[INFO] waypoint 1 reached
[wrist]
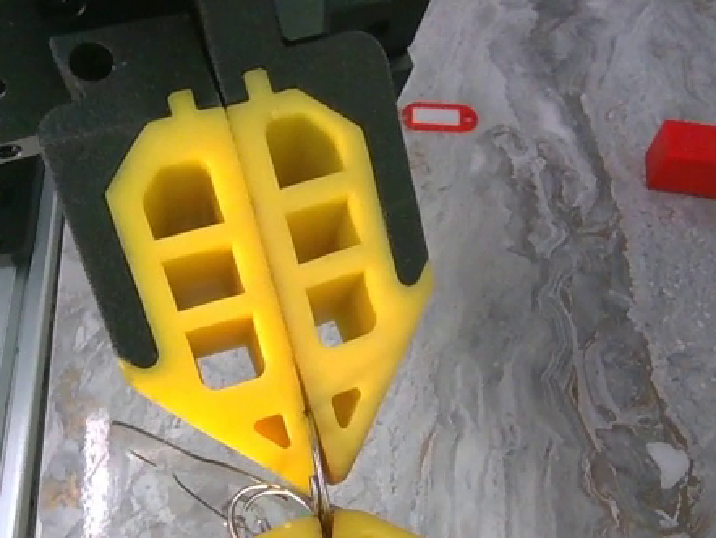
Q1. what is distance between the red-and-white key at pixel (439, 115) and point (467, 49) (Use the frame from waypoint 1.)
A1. 2.9in.

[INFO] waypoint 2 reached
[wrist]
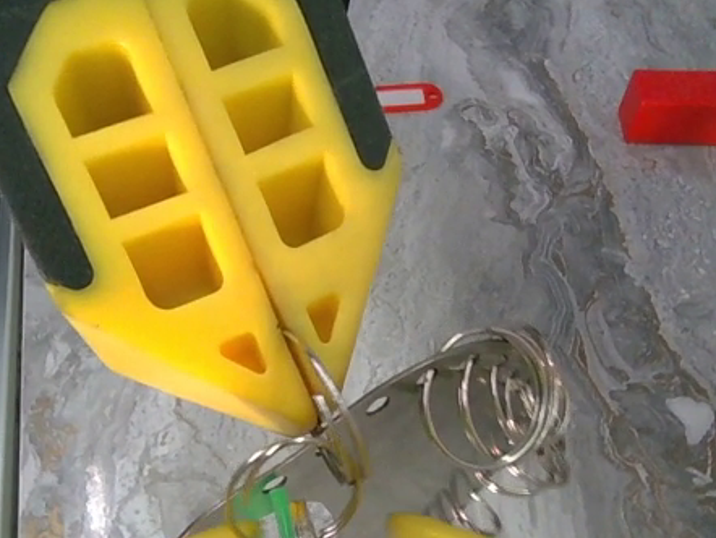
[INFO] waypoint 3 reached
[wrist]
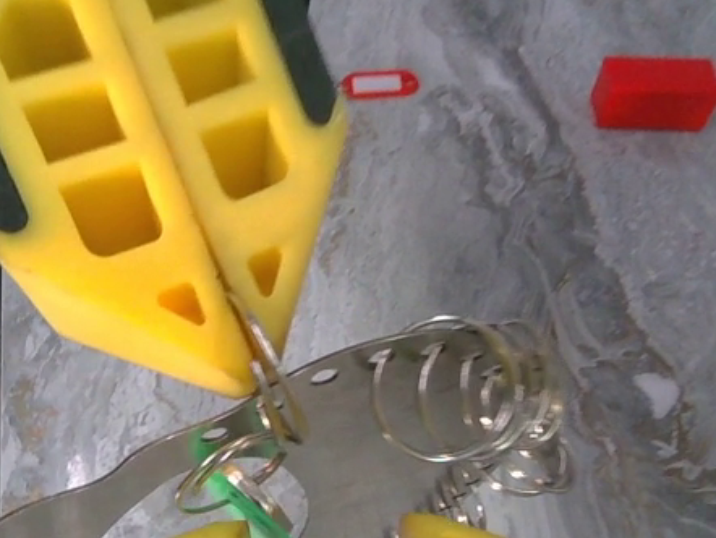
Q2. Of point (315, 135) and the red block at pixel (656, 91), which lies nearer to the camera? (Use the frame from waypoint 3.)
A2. Point (315, 135).

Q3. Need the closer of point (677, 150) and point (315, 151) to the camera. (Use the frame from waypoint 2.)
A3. Point (315, 151).

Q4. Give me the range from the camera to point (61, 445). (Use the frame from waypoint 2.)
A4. 10.7in.

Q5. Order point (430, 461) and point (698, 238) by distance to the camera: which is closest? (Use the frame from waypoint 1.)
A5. Point (430, 461).

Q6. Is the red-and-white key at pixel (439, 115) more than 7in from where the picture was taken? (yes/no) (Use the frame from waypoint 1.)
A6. Yes.

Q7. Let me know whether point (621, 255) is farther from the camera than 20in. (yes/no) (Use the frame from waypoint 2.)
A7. No.

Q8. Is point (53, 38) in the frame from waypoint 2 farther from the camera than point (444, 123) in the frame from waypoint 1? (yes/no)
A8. No.

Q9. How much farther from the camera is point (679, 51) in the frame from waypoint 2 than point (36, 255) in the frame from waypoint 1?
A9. 3.1in.

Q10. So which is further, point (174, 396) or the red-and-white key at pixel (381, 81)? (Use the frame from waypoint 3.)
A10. The red-and-white key at pixel (381, 81).

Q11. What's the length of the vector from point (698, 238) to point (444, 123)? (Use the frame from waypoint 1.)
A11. 6.5in.

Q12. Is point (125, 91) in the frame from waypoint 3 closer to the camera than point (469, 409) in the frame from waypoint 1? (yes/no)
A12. Yes.

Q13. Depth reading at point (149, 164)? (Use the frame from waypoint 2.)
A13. 3.3in.

